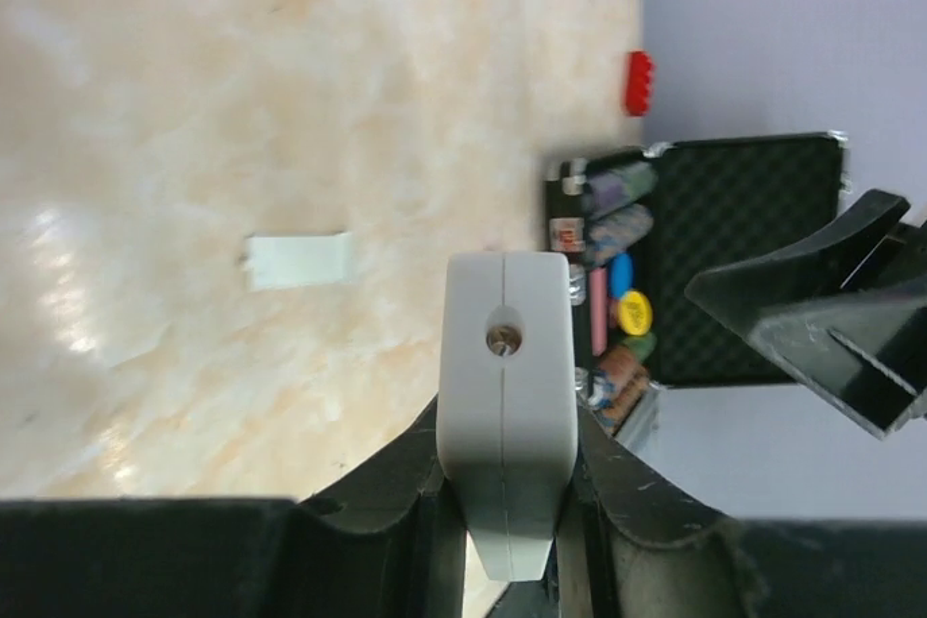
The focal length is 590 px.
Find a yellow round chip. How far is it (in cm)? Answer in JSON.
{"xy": [633, 302], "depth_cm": 65.9}
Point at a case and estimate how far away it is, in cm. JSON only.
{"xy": [745, 194], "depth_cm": 66.2}
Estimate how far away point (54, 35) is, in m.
0.185
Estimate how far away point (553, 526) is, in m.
0.113
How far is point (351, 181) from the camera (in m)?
0.305
